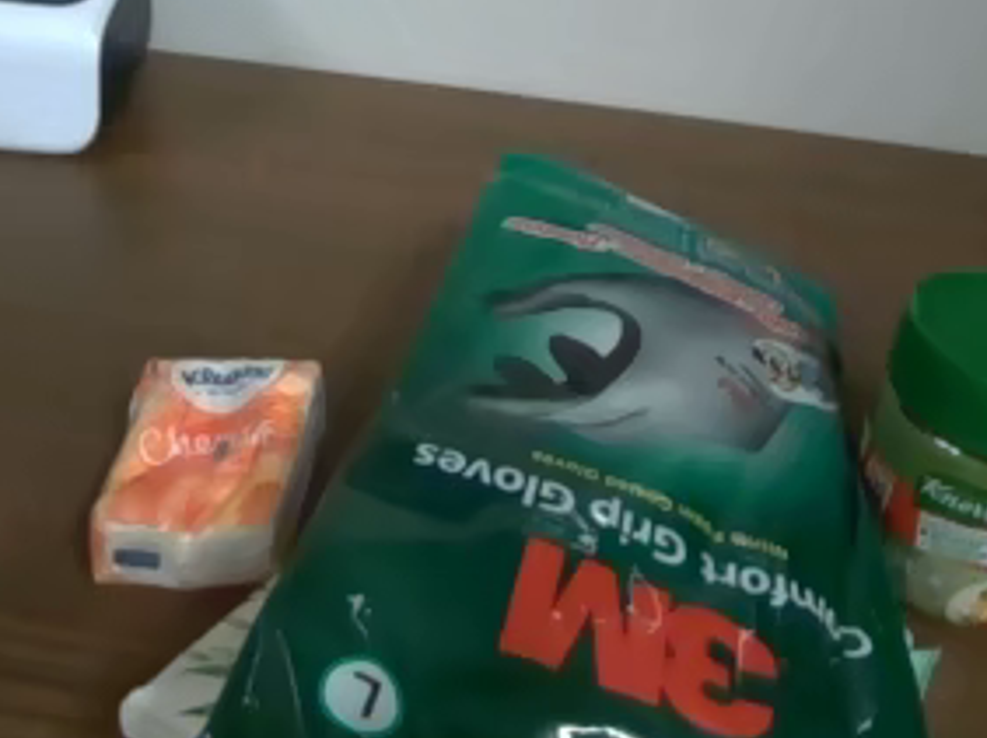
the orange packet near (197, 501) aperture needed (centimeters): 5.4
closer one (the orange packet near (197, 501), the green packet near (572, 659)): green packet
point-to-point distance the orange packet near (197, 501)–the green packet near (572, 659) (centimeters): 12.9
